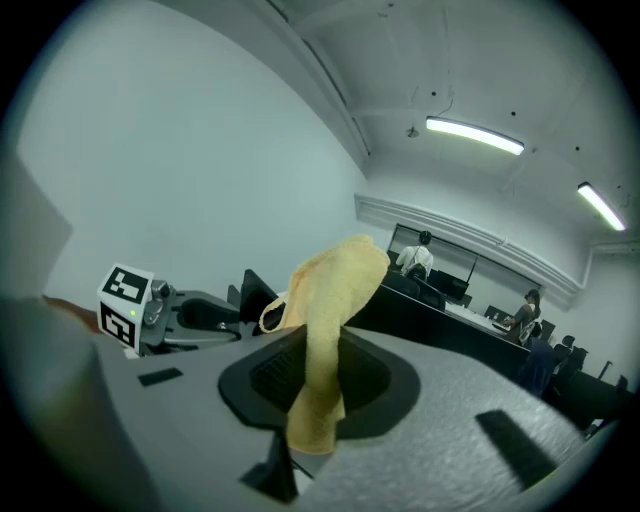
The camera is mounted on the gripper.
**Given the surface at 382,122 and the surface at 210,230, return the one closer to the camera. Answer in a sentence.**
That would be the surface at 210,230.

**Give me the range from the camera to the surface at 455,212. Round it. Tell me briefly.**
Roughly 7 feet from the viewpoint.

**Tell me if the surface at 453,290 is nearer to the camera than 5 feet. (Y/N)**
N.

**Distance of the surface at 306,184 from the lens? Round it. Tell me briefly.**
Looks like 6 feet.

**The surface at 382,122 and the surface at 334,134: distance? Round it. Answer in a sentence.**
The distance is about 3 feet.

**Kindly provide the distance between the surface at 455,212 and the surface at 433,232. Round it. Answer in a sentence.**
That's roughly 2 feet.

